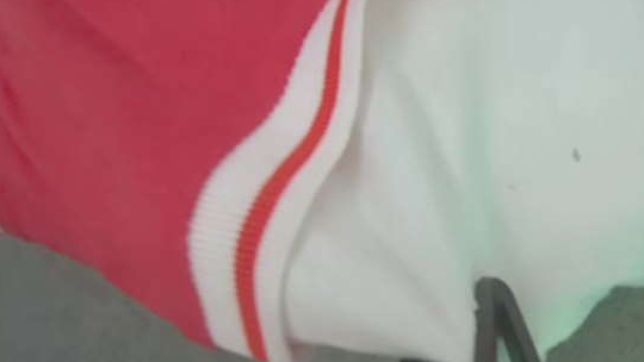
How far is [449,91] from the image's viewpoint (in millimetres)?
108

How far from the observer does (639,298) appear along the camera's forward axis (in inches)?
5.00

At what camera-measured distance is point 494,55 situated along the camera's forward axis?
111 mm

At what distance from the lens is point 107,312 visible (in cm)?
17.8

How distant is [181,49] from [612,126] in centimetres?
10.0

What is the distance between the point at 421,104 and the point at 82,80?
8.3cm

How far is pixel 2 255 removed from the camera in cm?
19.3

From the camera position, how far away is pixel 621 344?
0.417 feet

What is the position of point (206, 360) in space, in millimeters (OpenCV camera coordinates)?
(-29, 48, 166)

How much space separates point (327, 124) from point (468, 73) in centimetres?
2.8

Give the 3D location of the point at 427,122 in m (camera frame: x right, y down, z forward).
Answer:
(0.019, -0.011, 0.105)

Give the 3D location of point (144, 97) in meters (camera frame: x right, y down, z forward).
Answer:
(-0.039, -0.019, 0.147)

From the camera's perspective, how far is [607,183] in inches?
4.00

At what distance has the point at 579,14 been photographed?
0.110m

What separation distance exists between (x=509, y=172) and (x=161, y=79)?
0.085 metres

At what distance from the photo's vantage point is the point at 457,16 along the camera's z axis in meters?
0.114
